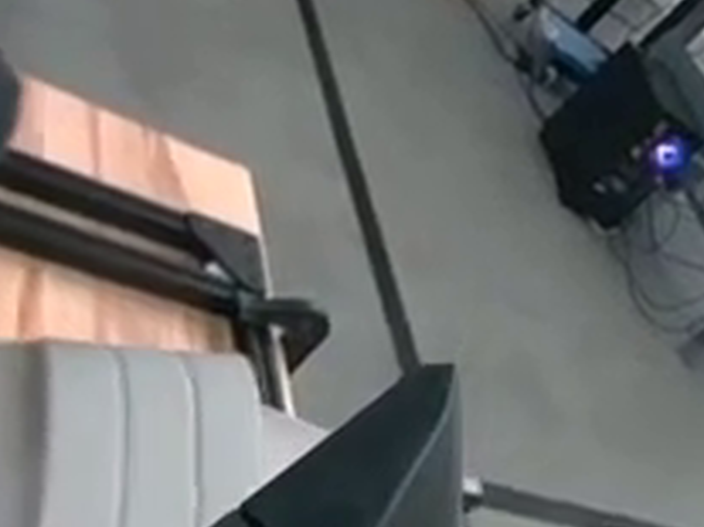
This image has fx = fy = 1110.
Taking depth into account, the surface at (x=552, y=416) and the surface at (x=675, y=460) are 1.5 ft apart.
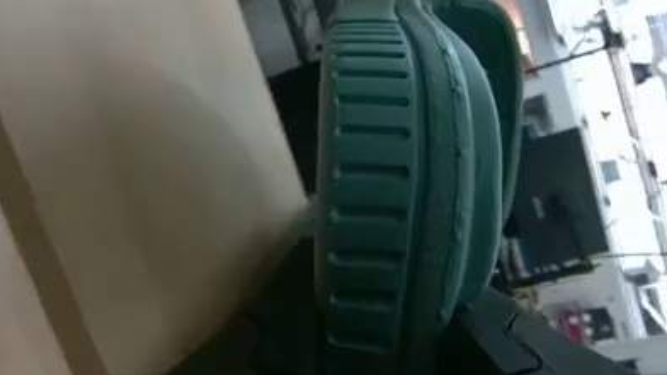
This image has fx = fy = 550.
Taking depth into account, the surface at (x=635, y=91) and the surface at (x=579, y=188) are 6.0 ft apart.
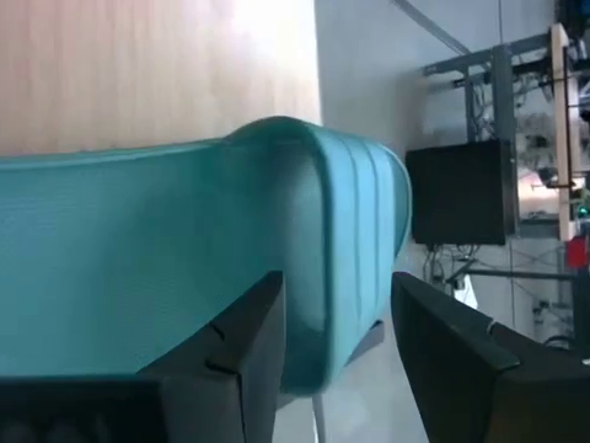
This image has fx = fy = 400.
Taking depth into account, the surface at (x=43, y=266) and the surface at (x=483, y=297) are 10.3 ft apart.
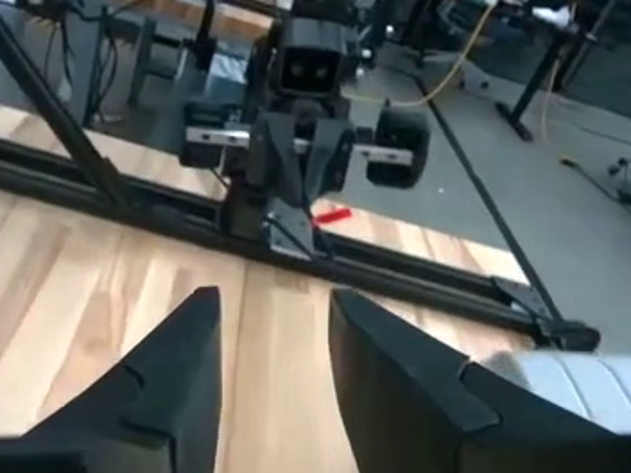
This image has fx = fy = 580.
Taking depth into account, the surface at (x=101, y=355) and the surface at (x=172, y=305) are 0.3 ft apart.
